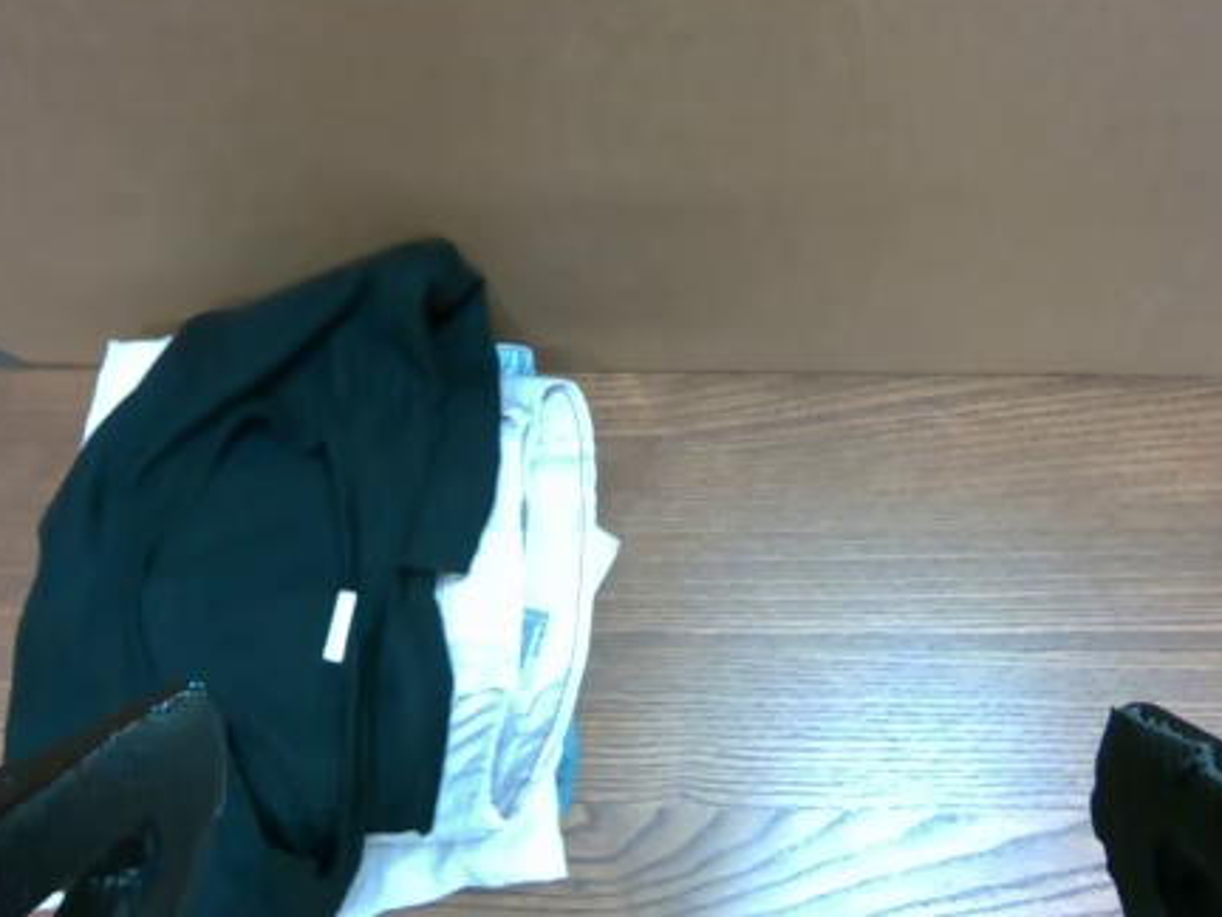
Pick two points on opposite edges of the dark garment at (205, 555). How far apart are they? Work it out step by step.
True span ~ 17.2 cm
Edges: (44, 525), (431, 598)
Span in the image = sqrt((431 - 44)**2 + (598 - 525)**2) = 394 px
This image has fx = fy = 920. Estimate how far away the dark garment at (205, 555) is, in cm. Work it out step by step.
Distance from the camera = focal length * true span / span in the image = 920 * 17.2 / 394 = 40.2 cm
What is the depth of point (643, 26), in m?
0.32
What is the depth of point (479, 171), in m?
0.39
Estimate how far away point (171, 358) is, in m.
0.41
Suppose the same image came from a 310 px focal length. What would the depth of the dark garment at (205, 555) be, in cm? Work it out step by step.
Distance from the camera = focal length * true span / span in the image = 310 * 17.2 / 394 = 13.5 cm
